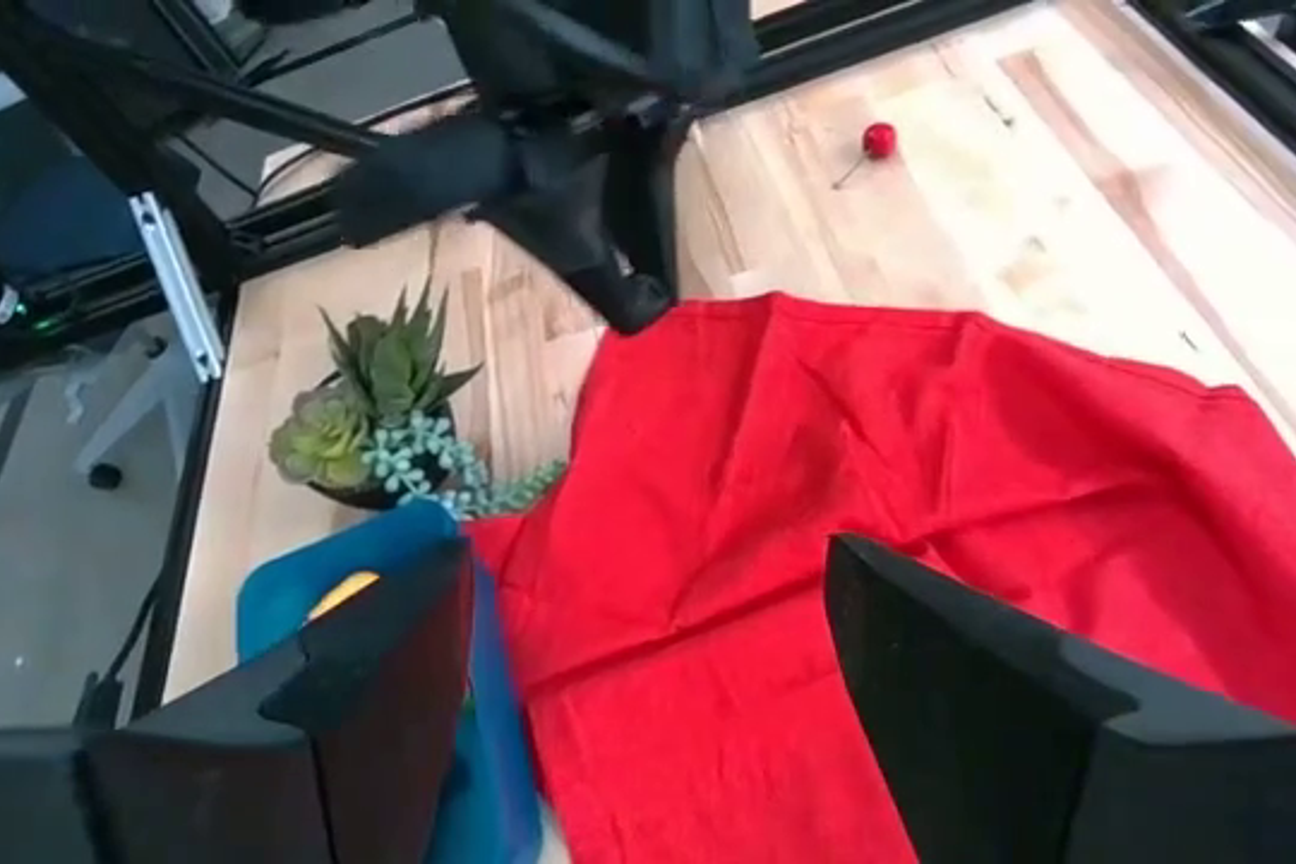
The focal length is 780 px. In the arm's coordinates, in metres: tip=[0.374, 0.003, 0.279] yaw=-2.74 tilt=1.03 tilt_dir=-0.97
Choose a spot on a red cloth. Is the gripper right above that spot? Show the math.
Red cloth: at (1090, 483)
Where the gripper would land: (823, 861)
Error right in the picture ≈ 0.152 m
Error up in the picture ≈ 0.150 m
Picture right, in the arm's axes = (cos(yaw), sin(yaw)) = (cos(-2.74), sin(-2.74)) = (-0.920, -0.391)
Picture up, in the arm's axes = (-sin(yaw), cos(yaw)) = (0.391, -0.920)
Move = error right * picture right + error up * picture up = 0.152 * (-0.920, -0.391) + 0.150 * (0.391, -0.920) = (-0.081, -0.197) m
New position = tip + move = (0.374, 0.003) + (-0.081, -0.197) = (0.293, -0.194) m
Length of the move = sqrt((-0.081)^2 + (-0.197)^2) = 0.213 m
Lined up (within 0.02 m)? 0.213 >= 0.02, so no
